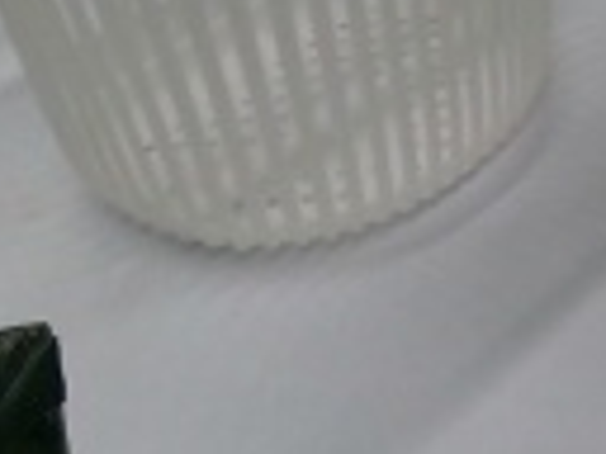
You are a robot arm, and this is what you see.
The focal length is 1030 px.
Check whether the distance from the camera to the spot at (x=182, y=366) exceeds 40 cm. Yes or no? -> no
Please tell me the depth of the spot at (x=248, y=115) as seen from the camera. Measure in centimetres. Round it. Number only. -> 21
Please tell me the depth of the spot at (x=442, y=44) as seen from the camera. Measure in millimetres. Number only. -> 218
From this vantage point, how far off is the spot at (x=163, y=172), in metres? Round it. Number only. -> 0.23
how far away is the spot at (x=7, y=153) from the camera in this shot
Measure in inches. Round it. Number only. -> 11
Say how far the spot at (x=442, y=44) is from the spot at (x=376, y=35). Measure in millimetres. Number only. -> 19
